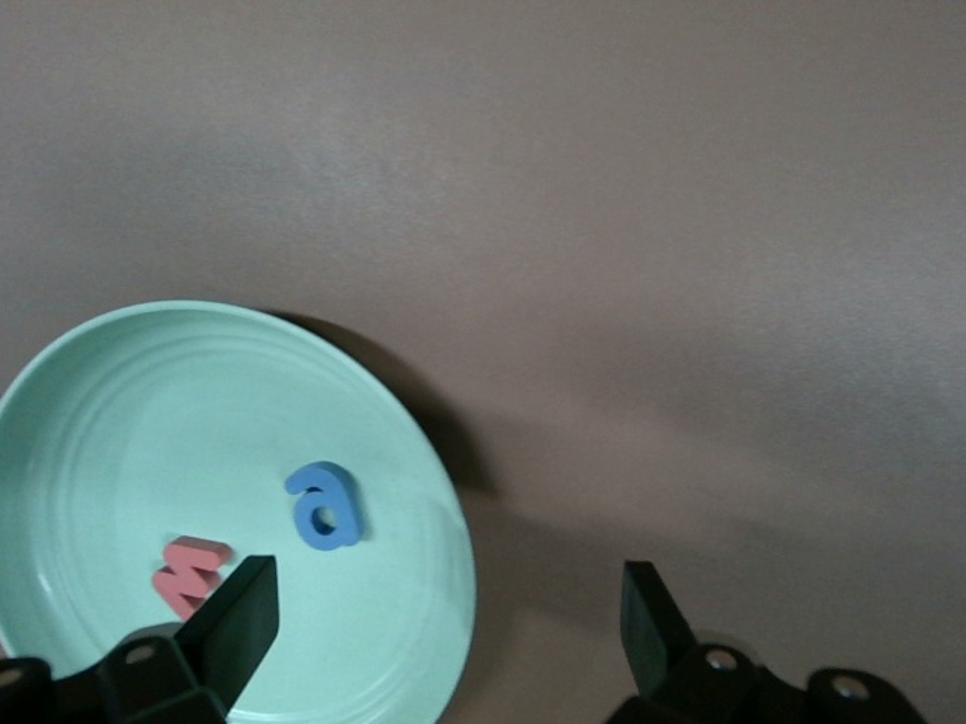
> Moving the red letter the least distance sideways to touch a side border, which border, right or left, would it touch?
left
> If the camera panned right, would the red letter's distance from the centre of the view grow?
yes
